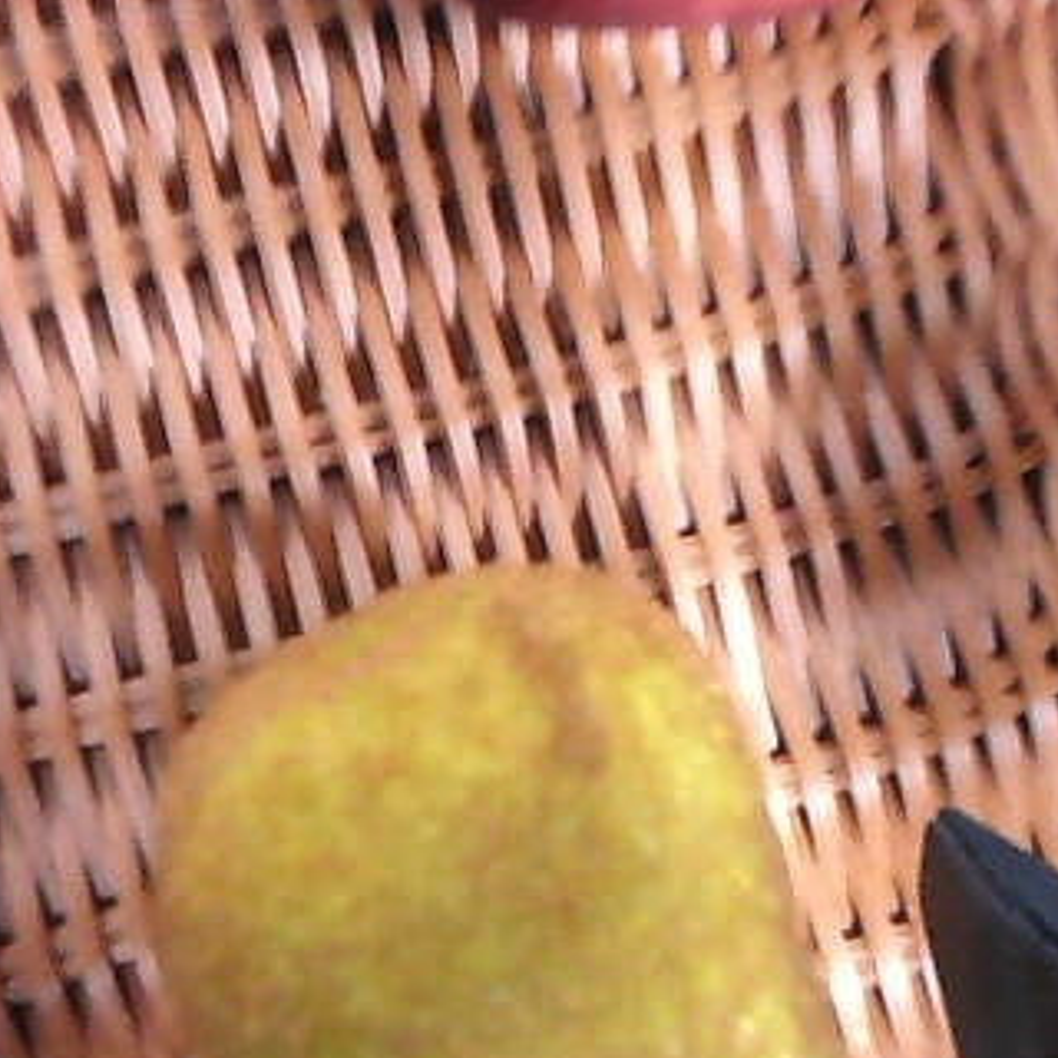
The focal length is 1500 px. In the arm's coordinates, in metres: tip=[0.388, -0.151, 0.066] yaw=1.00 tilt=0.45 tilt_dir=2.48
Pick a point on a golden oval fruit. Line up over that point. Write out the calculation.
Golden oval fruit: at (504, 1000)
Going straight down, the gripper lands at: (473, 862)
Offset right in the picture ~ 0.001 m
Offset up in the picture ~ -0.008 m
Picture right, in the arm's axes = (cos(yaw), sin(yaw)) = (cos(1.00), sin(1.00)) = (0.540, 0.841)
Picture up, in the arm's axes = (-sin(yaw), cos(yaw)) = (-0.841, 0.540)
Move = offset right * picture right + offset up * picture up = 0.001 * (0.540, 0.841) + (-0.008) * (-0.841, 0.540) = (0.007, -0.003) m
Goal = tip + move = (0.388, -0.151) + (0.007, -0.003) = (0.395, -0.154) m
Distance to move = sqrt(0.007**2 + (-0.003)**2) = 0.008 m
Lined up before the move (within 0.02 m)? 0.008 < 0.02, so yes
